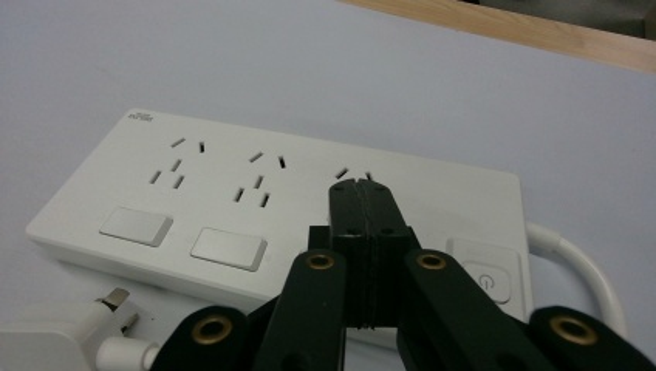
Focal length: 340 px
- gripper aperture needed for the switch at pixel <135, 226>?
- ~1.3 cm
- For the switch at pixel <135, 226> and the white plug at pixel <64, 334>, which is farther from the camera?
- the switch
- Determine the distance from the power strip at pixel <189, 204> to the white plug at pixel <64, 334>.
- ~6.4 cm
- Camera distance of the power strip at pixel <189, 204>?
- ~15.2 cm
